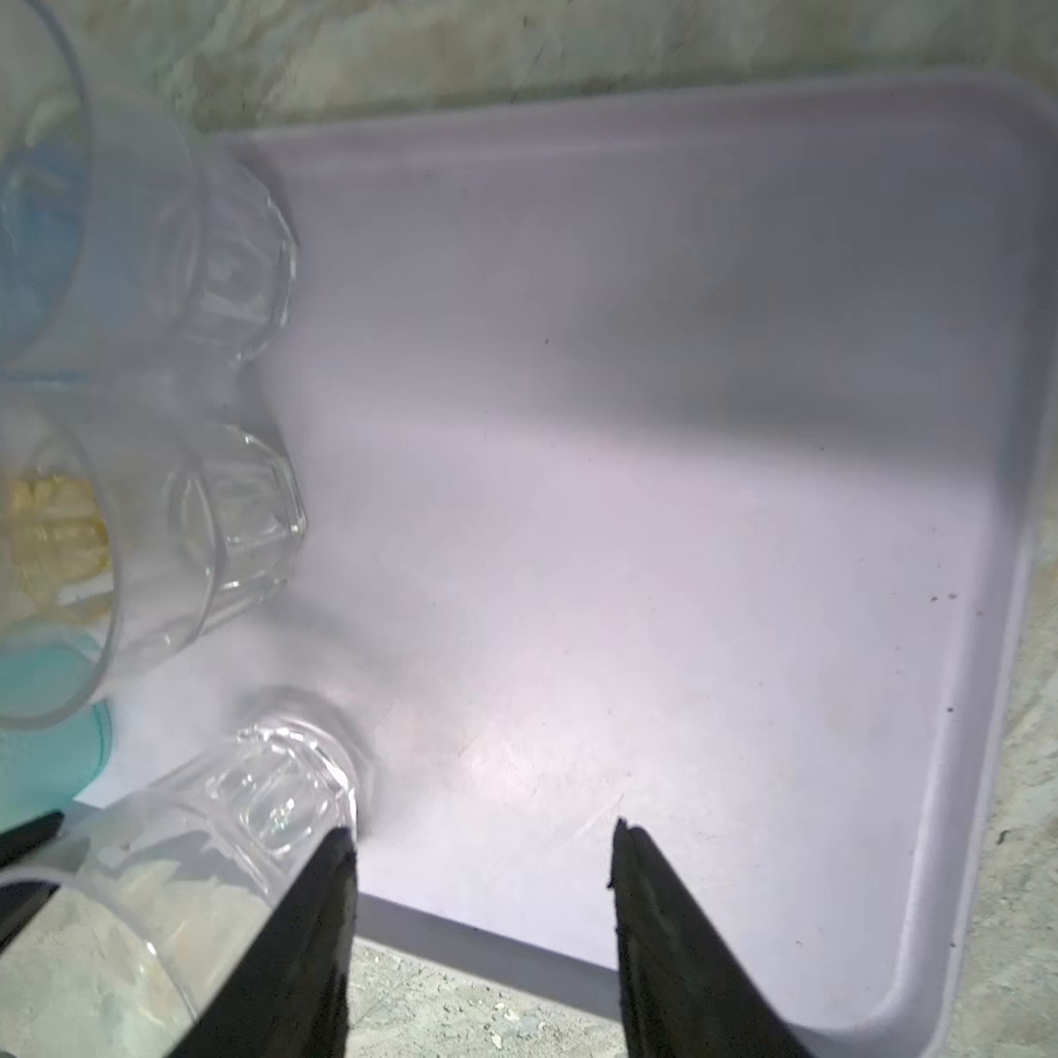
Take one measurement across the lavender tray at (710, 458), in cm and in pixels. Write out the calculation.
Actual size ≈ 27.7 cm
Edge pixels: (505, 983), (672, 93)
Apparent size = √((672 - 505)² + (983 - 93)²) = 906 px
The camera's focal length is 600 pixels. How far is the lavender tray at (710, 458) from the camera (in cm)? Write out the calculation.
Depth = focal length × actual size / apparent size = 600 × 27.7 / 906 = 18.3 cm
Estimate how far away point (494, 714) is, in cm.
21.0
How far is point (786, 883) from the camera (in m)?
0.19
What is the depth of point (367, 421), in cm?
21.2
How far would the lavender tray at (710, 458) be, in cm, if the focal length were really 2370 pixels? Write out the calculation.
Depth = focal length × actual size / apparent size = 2370 × 27.7 / 906 = 72.5 cm
